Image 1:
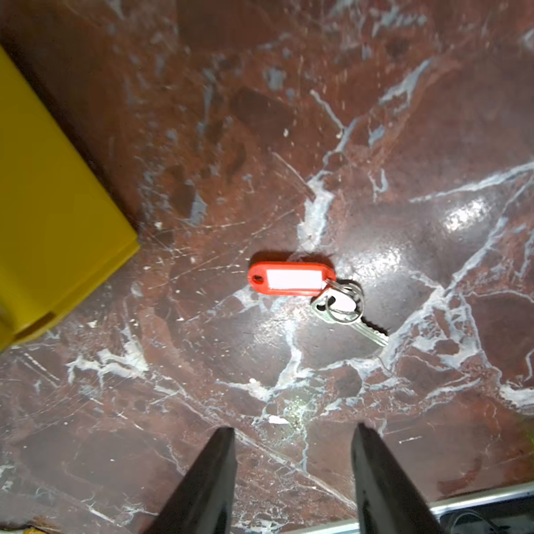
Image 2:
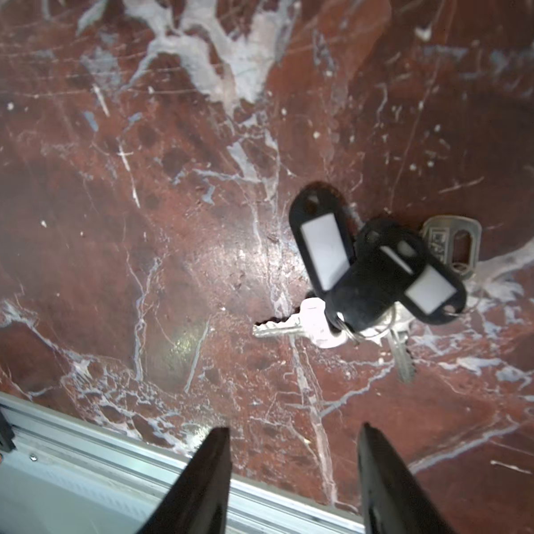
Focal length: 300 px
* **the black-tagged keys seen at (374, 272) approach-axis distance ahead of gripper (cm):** 5
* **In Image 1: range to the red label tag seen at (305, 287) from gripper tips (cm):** 8
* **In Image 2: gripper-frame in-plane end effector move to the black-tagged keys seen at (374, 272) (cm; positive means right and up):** +3, +3
